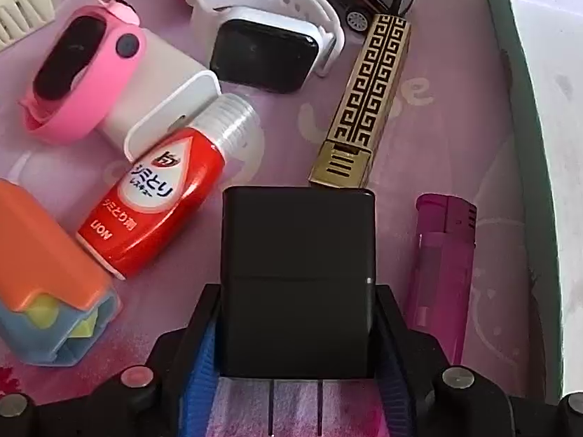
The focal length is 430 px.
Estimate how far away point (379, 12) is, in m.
0.168
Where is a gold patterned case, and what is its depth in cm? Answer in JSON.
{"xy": [365, 103], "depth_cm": 13.9}
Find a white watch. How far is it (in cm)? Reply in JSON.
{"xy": [263, 33], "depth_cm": 14.3}
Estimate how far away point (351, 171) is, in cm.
12.9
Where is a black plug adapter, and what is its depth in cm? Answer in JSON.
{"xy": [296, 285], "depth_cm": 10.5}
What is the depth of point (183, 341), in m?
0.091
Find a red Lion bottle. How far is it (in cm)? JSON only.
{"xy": [158, 201], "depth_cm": 12.7}
